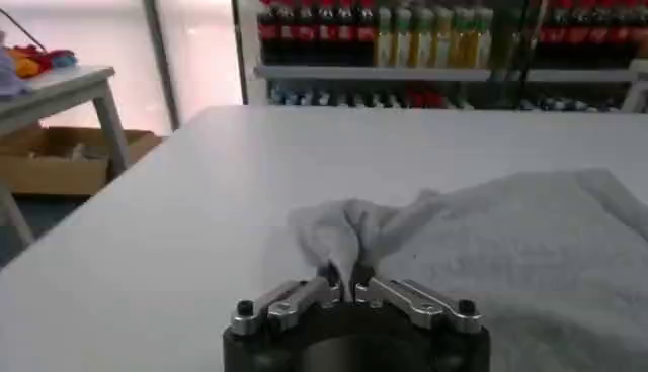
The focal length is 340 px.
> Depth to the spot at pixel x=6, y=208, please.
121 cm
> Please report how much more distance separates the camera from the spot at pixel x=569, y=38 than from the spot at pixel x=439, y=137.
73 cm
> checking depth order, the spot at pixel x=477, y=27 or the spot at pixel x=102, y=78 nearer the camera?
the spot at pixel x=102, y=78
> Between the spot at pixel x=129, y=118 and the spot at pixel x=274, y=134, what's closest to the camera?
the spot at pixel x=274, y=134
